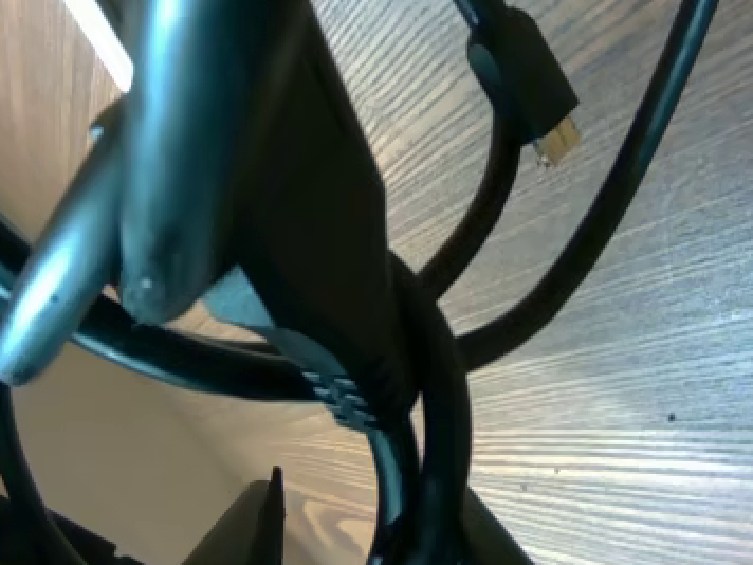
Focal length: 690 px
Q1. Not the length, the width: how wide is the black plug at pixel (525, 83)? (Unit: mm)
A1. 13 mm

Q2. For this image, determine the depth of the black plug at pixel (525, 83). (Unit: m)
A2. 0.12 m

